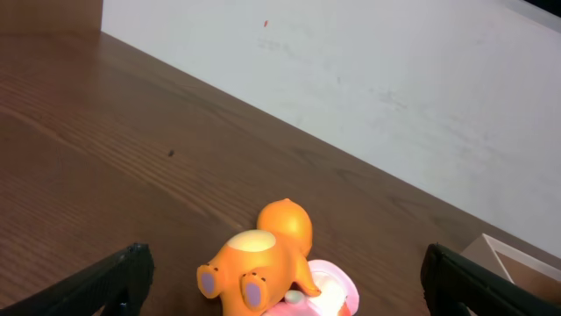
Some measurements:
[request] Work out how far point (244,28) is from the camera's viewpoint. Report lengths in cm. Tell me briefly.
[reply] The range from the camera to point (244,28) is 56.6 centimeters.
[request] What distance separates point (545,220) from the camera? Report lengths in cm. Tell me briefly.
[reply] Point (545,220) appears at a camera distance of 59.1 centimeters.
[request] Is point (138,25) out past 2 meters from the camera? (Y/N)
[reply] N
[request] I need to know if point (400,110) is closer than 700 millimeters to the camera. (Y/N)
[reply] Y
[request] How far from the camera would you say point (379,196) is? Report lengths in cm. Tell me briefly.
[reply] In camera coordinates, point (379,196) has a depth of 53.1 centimeters.
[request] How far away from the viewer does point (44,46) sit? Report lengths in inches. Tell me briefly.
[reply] Looking through the camera, point (44,46) is about 19.6 inches away.
